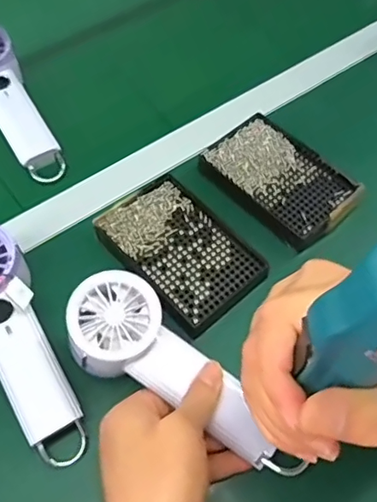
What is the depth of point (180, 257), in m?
0.46
